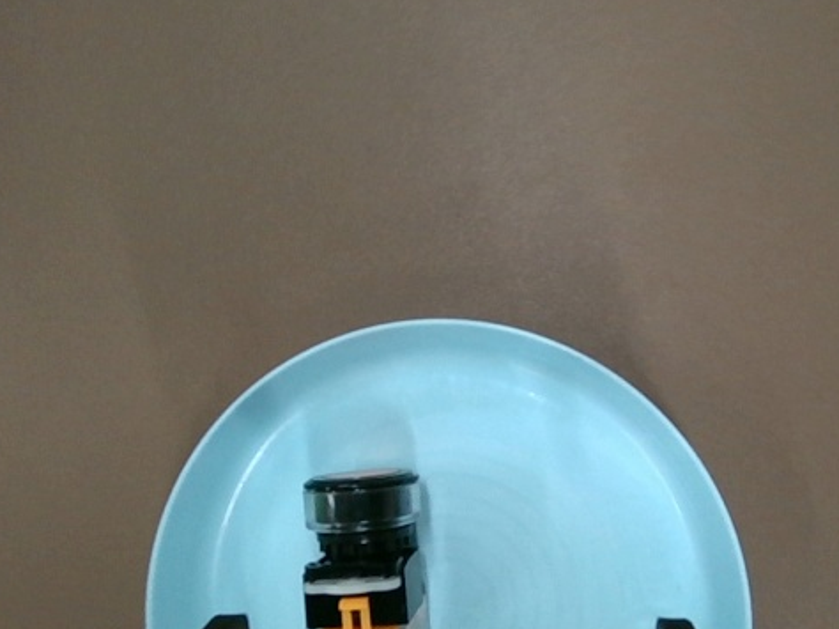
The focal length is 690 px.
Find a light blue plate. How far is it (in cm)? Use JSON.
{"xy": [574, 528], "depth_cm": 21.8}
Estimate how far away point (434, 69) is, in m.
0.225
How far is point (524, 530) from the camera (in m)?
0.220
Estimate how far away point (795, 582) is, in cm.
21.8
